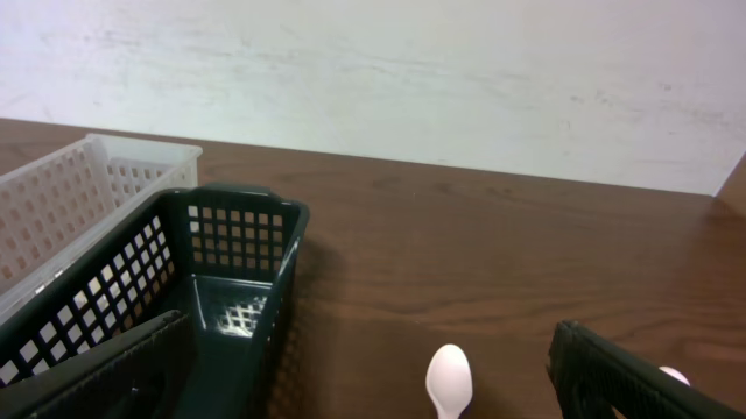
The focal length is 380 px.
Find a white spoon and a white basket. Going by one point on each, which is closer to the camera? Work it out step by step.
White spoon: at (449, 373), depth ≈ 28.3 cm
White basket: at (71, 193), depth ≈ 34.9 cm
Compare the depths: 28.3 < 34.9
Closer to the camera: white spoon
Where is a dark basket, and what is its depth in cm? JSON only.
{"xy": [195, 257], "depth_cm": 34.7}
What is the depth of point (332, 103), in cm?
58.0
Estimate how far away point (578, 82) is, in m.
0.544
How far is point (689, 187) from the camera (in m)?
0.617
